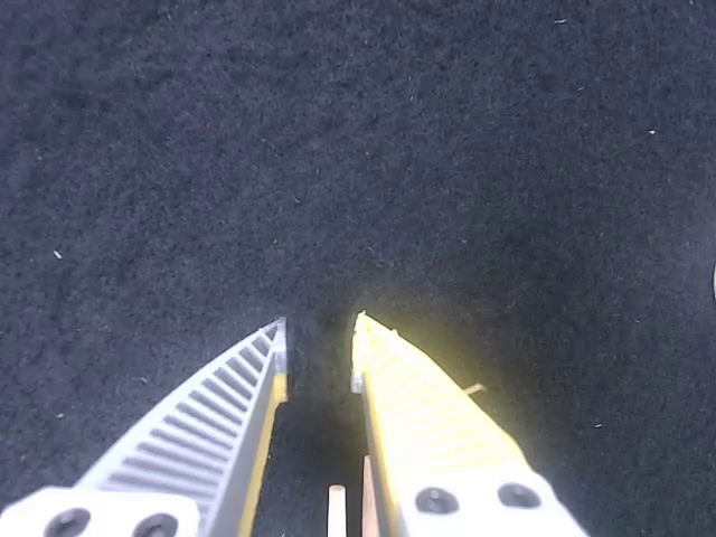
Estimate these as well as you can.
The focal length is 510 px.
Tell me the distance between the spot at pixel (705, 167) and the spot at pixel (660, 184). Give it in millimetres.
19 millimetres
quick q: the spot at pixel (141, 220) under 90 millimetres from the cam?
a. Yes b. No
b
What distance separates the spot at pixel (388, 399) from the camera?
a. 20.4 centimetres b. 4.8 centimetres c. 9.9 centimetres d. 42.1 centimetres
c
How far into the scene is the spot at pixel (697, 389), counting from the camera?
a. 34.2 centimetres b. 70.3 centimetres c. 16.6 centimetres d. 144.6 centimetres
c
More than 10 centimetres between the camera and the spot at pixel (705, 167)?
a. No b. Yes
b
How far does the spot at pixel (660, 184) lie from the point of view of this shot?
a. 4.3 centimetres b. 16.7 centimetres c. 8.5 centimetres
b
